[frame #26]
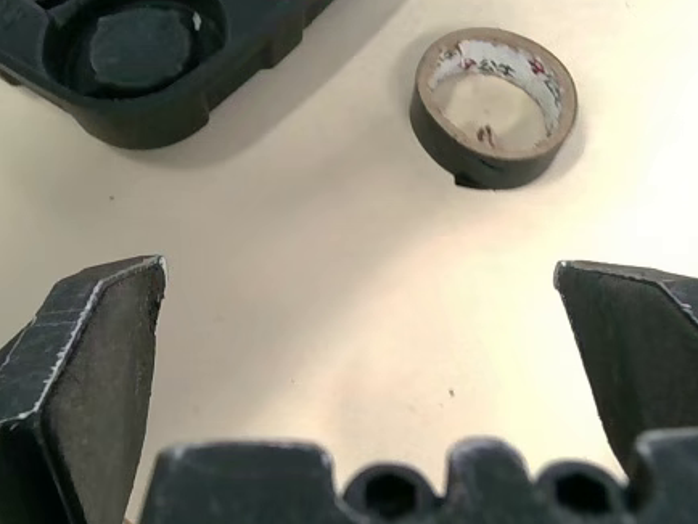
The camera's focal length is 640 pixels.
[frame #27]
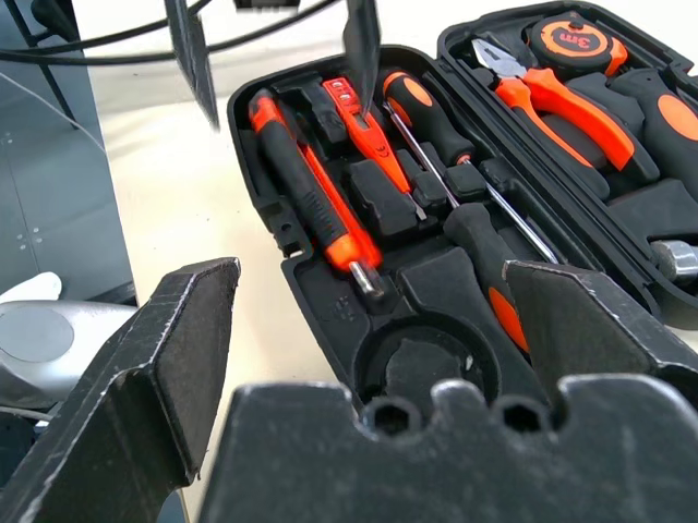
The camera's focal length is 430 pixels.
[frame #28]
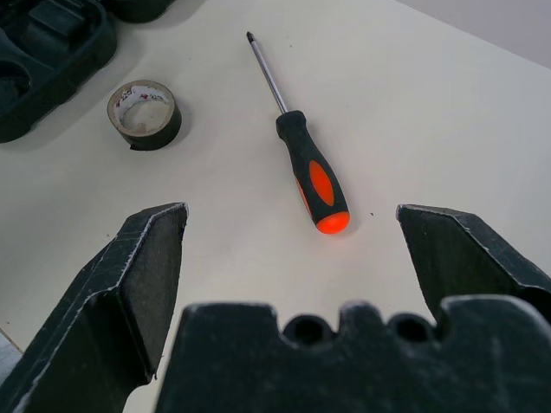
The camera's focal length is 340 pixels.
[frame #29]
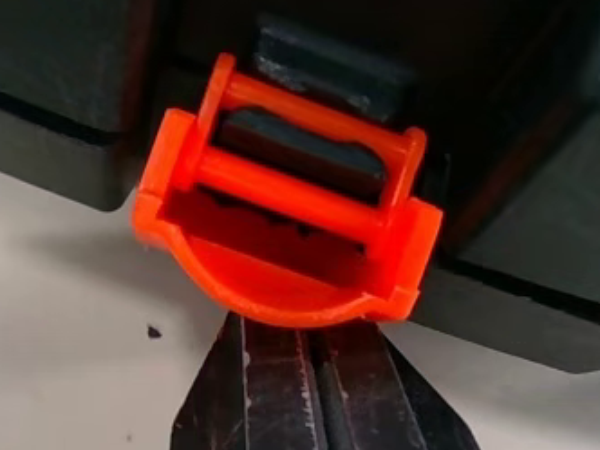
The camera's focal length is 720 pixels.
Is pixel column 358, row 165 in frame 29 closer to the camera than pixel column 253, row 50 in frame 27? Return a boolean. true
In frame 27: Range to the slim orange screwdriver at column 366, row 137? about 25 centimeters
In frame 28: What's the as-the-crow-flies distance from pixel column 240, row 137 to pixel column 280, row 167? about 4 centimeters
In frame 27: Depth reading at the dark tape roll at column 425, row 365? about 18 centimeters
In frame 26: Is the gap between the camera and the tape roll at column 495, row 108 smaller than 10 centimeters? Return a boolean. false
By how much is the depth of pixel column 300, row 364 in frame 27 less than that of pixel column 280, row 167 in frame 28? 5 centimeters
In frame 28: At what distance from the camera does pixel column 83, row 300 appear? about 6 centimeters
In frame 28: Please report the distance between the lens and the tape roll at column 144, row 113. about 26 centimeters
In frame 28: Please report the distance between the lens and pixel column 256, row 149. about 26 centimeters
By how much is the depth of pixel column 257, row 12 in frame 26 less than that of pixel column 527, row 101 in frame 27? 6 centimeters
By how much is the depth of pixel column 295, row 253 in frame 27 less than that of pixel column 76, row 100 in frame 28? 6 centimeters
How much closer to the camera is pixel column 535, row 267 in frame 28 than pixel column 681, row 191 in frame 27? 16 centimeters
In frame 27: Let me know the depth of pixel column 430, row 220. about 23 centimeters
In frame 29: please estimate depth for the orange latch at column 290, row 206 about 7 centimeters
